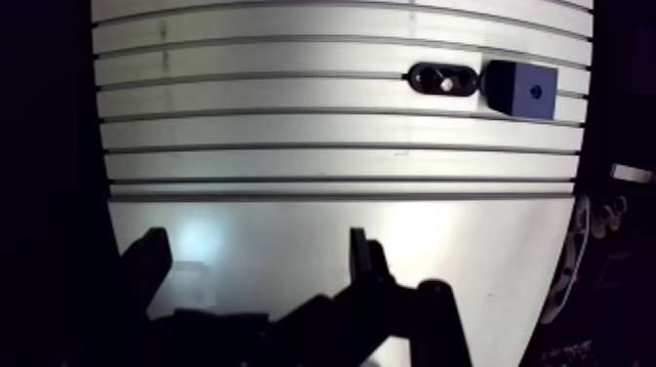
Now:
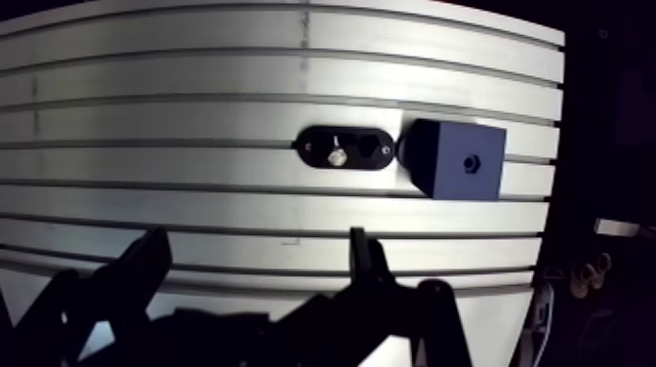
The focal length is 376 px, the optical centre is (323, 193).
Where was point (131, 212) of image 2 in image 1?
[264, 134]
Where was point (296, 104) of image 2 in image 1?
[406, 46]
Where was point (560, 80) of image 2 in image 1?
[590, 35]
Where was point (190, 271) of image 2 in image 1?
[317, 182]
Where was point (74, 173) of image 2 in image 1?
[207, 103]
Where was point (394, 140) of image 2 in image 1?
[478, 74]
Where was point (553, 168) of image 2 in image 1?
[585, 101]
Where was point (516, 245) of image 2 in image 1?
[561, 160]
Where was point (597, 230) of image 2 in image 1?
[614, 175]
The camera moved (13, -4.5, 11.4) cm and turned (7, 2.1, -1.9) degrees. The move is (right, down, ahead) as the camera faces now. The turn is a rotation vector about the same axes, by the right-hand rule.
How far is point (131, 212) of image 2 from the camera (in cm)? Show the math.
Same point in image 1: (264, 134)
Lens distortion: too large to triangulate
Estimated depth ≈ 40.4 cm
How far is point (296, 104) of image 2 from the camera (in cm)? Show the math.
Same point in image 1: (406, 46)
Lens distortion: too large to triangulate
Estimated depth ≈ 38.7 cm
